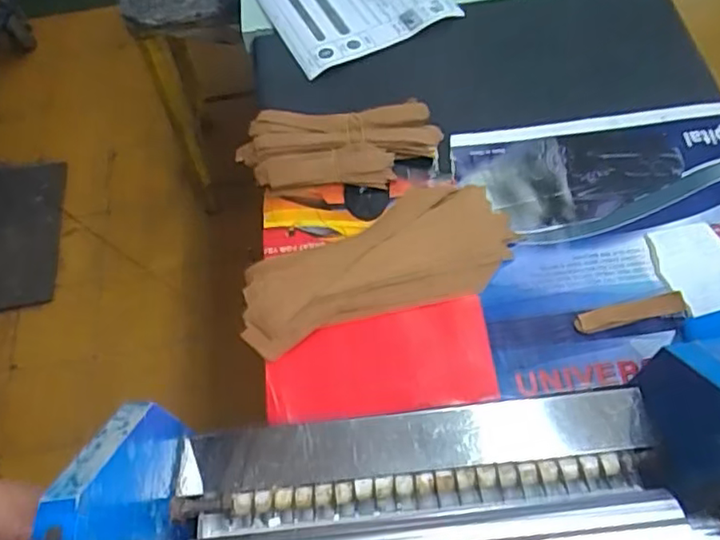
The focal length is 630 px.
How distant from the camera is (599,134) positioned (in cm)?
65.0

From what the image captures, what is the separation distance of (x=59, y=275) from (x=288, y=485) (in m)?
1.30

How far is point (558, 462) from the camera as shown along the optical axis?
16.01 inches

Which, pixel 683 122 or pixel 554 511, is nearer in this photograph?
pixel 554 511

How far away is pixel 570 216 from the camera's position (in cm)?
61.3

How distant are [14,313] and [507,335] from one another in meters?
1.33

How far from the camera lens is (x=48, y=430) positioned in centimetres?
141.6

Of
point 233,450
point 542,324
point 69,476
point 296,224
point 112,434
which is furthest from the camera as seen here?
point 296,224

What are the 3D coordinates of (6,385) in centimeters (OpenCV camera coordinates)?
(-77.7, 25.4, 139.8)

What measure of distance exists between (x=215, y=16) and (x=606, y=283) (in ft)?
2.76

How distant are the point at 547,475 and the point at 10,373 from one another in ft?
4.42

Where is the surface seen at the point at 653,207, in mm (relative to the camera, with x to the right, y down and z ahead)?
(288, -62, 606)

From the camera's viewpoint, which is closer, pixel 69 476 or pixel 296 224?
pixel 69 476

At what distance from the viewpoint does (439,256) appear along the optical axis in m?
0.58

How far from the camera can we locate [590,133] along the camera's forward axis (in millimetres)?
655

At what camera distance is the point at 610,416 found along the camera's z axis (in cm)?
42.3

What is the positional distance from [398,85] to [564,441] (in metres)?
0.56

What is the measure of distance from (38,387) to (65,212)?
18.37 inches

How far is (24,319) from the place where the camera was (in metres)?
1.49

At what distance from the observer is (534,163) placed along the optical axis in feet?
2.10

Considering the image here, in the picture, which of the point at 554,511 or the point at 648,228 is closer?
the point at 554,511

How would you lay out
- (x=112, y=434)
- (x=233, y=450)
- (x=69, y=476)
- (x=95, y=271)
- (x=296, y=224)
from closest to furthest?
(x=69, y=476)
(x=112, y=434)
(x=233, y=450)
(x=296, y=224)
(x=95, y=271)

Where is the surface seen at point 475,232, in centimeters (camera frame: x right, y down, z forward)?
(11.1, -3.6, 59.8)
